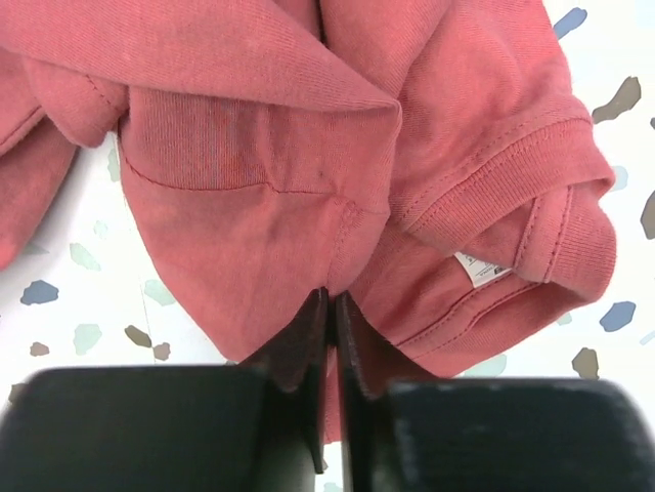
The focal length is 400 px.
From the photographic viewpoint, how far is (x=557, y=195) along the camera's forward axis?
12.0 centimetres

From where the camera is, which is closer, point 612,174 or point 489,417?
point 489,417

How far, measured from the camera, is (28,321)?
18.6cm

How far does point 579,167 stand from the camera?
12.0 centimetres

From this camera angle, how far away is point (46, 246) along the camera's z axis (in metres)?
0.173

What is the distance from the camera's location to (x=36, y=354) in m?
0.191

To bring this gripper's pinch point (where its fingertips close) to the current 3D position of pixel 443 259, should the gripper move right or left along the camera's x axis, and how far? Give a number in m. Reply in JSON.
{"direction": "right", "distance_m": 0.045}

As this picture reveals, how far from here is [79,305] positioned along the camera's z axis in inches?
7.15

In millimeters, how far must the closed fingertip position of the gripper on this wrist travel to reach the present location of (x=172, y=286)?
61

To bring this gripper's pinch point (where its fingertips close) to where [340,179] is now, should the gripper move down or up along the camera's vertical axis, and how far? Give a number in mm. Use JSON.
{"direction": "up", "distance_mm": 41}

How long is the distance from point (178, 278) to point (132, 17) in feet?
0.282

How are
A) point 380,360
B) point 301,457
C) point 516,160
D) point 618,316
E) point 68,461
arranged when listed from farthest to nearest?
point 618,316, point 516,160, point 380,360, point 301,457, point 68,461

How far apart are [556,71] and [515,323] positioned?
91mm

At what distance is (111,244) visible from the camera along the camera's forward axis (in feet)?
0.562

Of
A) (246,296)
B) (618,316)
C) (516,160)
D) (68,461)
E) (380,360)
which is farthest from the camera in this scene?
(618,316)

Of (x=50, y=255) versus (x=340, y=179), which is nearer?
(x=340, y=179)

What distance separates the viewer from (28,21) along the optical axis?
3.86 inches

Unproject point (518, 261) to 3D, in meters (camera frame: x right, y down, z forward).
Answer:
(0.057, 0.003, 0.124)

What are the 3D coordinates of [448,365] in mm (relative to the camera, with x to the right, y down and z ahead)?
(47, 47, 168)

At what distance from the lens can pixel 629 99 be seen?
0.144 metres

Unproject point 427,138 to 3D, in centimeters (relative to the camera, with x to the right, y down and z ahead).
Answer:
(3.0, -3.7, 13.0)

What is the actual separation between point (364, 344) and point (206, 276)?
7.7 cm

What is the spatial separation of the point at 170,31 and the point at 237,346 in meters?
0.109

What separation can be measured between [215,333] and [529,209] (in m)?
0.121

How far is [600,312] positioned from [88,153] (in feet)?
0.729

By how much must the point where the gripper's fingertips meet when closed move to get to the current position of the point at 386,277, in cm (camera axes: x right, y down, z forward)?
(2.2, -0.8, 1.5)

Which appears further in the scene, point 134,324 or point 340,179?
point 134,324
